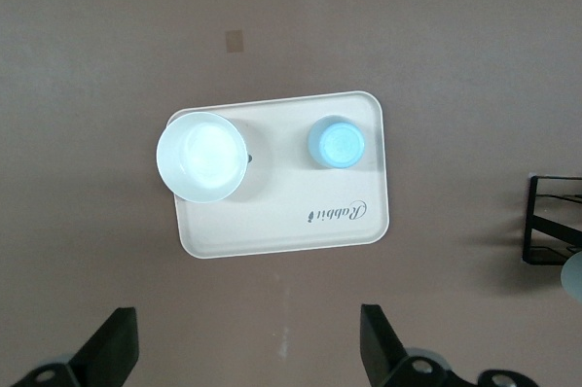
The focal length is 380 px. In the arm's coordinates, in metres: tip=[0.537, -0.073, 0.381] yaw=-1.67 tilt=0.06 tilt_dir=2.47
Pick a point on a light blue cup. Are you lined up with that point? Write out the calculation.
Light blue cup: pixel (335, 141)
Where the gripper would land: (277, 175)
Offset right in the image ≈ 0.074 m
Offset up in the image ≈ 0.054 m
Image right, in the arm's axes = (cos(yaw), sin(yaw)) = (cos(-1.67), sin(-1.67)) = (-0.099, -0.995)
Image up, in the arm's axes = (-sin(yaw), cos(yaw)) = (0.995, -0.099)
Move = offset right × image right + offset up × image up = 0.074 × (-0.099, -0.995) + 0.054 × (0.995, -0.099) = (0.046, -0.079) m
Target = tip + move = (0.537, -0.073) + (0.046, -0.079) = (0.583, -0.152) m
Distance to move = √(0.046² + (-0.079)²) = 0.091 m
Lined up (within 0.02 m)? 0.091 ≥ 0.02, so no
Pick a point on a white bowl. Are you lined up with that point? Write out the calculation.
White bowl: pixel (200, 147)
Where the gripper would land: (277, 175)
Offset right in the image ≈ -0.104 m
Offset up in the image ≈ 0.044 m
Image right, in the arm's axes = (cos(yaw), sin(yaw)) = (cos(-1.67), sin(-1.67)) = (-0.099, -0.995)
Image up, in the arm's axes = (-sin(yaw), cos(yaw)) = (0.995, -0.099)
Move = offset right × image right + offset up × image up = -0.104 × (-0.099, -0.995) + 0.044 × (0.995, -0.099) = (0.054, 0.099) m
Target = tip + move = (0.537, -0.073) + (0.054, 0.099) = (0.591, 0.026) m
Distance to move = √(0.054² + 0.099²) = 0.113 m
Lined up (within 0.02 m)? 0.113 ≥ 0.02, so no
